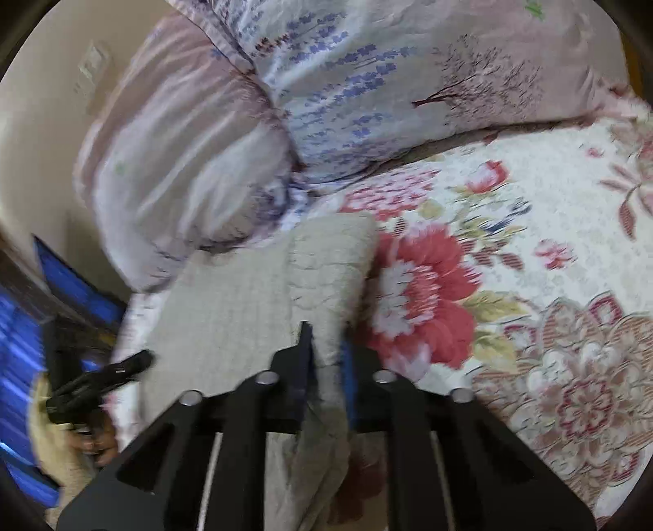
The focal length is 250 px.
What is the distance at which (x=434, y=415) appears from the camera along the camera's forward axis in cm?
6.3

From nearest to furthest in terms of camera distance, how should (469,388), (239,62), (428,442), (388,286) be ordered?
1. (428,442)
2. (469,388)
3. (388,286)
4. (239,62)

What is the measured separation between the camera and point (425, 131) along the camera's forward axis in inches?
8.27

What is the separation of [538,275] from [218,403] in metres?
0.180

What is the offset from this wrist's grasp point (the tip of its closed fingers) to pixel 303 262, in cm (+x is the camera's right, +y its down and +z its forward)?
(-1.5, -3.9, 3.8)

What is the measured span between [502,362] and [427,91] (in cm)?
22.0

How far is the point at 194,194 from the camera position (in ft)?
0.908

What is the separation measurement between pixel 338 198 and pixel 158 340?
0.249 m

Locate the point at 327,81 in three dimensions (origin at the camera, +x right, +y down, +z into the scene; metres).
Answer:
(0.003, -0.171, 0.189)

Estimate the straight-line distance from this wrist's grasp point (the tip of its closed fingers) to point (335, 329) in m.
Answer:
0.008

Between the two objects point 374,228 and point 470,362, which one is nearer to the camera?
point 470,362

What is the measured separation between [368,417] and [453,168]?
0.724ft

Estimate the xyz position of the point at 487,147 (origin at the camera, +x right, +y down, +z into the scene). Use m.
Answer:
(0.159, -0.117, 0.191)

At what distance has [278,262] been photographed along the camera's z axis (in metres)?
0.189

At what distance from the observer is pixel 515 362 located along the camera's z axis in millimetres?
101

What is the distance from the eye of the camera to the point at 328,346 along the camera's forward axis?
118mm

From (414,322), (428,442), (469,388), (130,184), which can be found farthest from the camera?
(130,184)

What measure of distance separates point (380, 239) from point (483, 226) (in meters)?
0.085

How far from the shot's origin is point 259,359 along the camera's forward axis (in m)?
0.143

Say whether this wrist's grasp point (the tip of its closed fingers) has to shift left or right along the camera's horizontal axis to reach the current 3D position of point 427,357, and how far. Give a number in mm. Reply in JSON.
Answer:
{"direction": "right", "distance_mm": 59}

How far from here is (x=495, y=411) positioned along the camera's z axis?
9.4 centimetres

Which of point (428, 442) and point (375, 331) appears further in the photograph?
point (375, 331)

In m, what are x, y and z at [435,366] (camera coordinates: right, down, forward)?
(0.063, 0.057, 0.127)

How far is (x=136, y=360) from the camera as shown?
0.182 meters

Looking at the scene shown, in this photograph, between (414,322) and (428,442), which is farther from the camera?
(414,322)

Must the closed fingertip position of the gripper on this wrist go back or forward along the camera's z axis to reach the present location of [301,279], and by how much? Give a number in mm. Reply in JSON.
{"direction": "forward", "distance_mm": 30}

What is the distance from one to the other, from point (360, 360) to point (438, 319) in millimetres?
77
